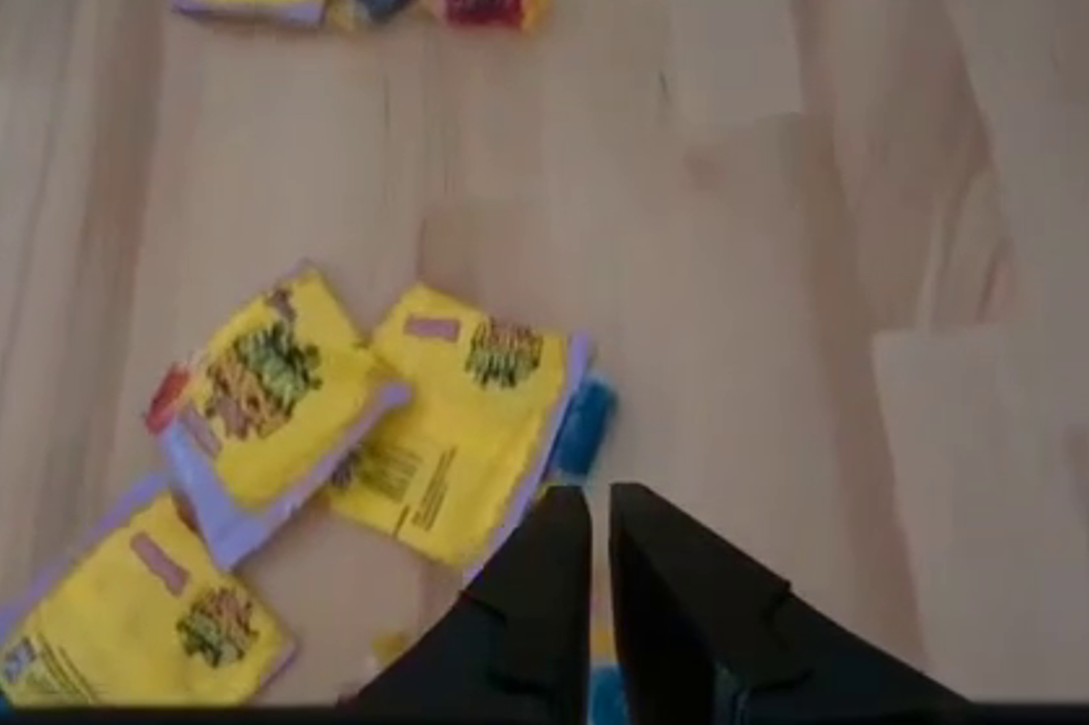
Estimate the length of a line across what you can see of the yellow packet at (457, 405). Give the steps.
Actual size ≈ 7.2 cm
Edge pixels: (402, 540), (493, 321)
Size in the image = √((493 − 402)² + (540 − 321)²) = 237 px
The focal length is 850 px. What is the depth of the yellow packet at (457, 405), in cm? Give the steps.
Depth = focal length × actual size / size in the image = 850 × 7.2 / 237 = 25.8 cm
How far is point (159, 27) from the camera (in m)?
0.352
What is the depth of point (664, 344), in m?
0.263
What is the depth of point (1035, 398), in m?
0.236
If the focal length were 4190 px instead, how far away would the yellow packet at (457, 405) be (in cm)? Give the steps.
Depth = focal length × actual size / size in the image = 4190 × 7.2 / 237 = 127.3 cm
